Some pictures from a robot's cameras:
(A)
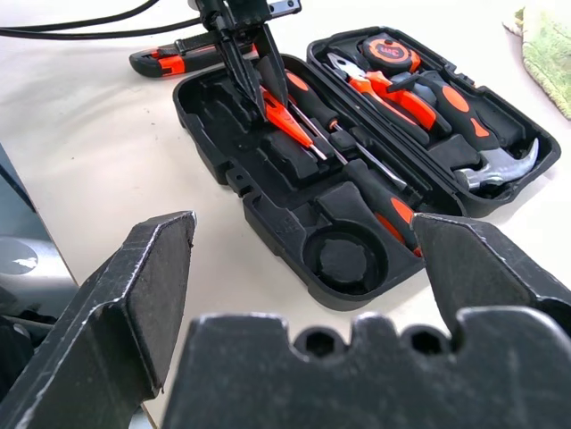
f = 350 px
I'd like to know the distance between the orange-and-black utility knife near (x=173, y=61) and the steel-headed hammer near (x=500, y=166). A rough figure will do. Approximately 31 cm
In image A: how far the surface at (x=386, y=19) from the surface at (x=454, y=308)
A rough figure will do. Approximately 46 cm
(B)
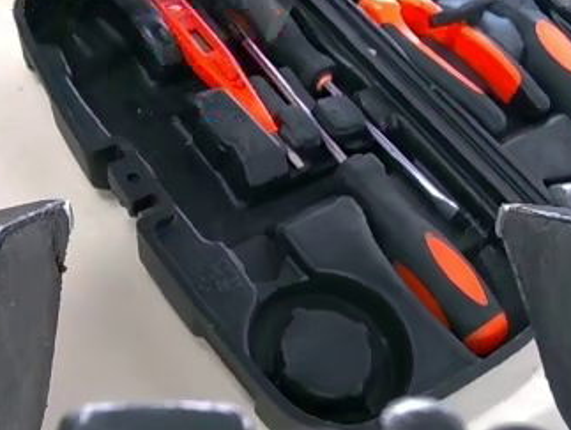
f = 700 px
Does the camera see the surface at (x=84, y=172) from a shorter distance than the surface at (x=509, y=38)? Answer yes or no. Yes
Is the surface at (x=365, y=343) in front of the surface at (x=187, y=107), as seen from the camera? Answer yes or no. Yes
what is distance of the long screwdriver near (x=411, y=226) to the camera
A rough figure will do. Approximately 27 cm
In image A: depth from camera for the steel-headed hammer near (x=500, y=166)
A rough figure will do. Approximately 29 cm
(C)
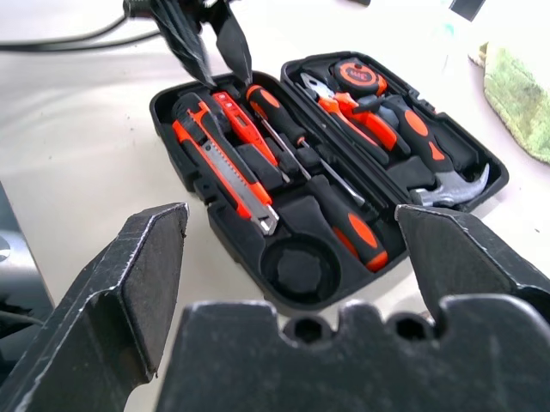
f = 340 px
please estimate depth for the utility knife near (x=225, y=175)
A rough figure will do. Approximately 27 cm
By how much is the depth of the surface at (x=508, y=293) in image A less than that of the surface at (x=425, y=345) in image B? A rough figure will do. 18 cm
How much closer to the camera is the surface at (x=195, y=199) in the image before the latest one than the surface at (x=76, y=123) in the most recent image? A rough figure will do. 4 cm
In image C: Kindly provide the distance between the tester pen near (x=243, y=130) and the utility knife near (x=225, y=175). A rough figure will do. Approximately 6 cm
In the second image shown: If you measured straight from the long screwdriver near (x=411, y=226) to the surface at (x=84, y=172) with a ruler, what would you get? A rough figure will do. Approximately 13 cm
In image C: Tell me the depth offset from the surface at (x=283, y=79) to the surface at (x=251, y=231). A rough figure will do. Approximately -11 cm
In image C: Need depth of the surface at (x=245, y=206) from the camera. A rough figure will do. Approximately 26 cm
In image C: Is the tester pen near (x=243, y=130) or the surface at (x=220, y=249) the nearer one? The surface at (x=220, y=249)
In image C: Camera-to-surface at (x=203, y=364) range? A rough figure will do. Approximately 4 cm
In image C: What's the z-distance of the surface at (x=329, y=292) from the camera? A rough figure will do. Approximately 23 cm
